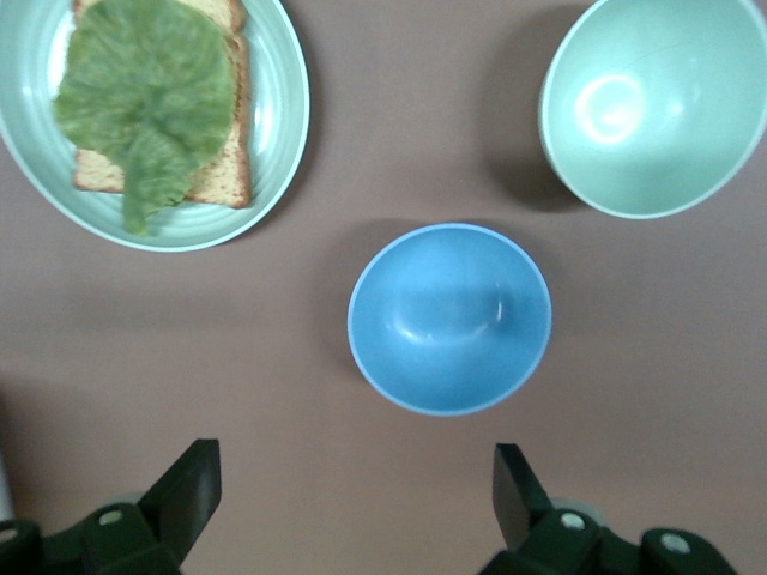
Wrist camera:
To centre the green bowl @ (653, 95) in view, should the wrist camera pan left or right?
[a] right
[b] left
[a]

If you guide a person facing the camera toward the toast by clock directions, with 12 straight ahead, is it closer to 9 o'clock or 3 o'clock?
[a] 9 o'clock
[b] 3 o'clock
[b]

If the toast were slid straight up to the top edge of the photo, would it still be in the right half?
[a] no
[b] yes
[a]

